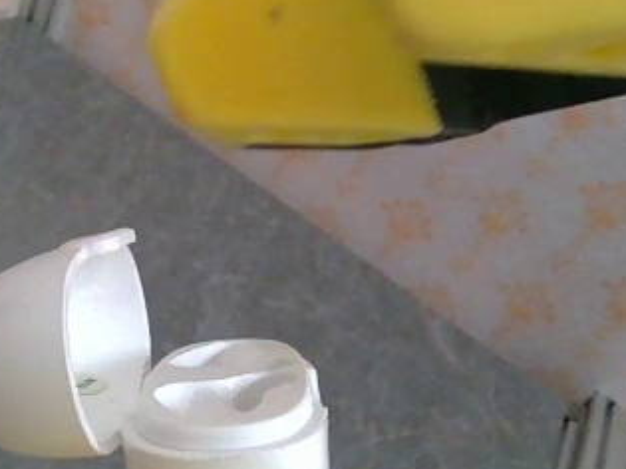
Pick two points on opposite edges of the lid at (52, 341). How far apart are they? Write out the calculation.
True size ≈ 2.0 cm
Edge pixels: (39, 257), (70, 456)
Size in the image = √((70 - 39)² + (456 - 257)²) = 201 px
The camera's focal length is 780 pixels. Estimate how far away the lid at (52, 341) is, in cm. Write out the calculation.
Distance from the camera = focal length × true size / size in the image = 780 × 2.0 / 201 = 7.8 cm
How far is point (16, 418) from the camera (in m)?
0.073
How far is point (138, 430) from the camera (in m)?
0.077
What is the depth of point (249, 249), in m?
0.706
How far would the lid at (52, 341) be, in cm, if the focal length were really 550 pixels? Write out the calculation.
Distance from the camera = focal length × true size / size in the image = 550 × 2.0 / 201 = 5.5 cm
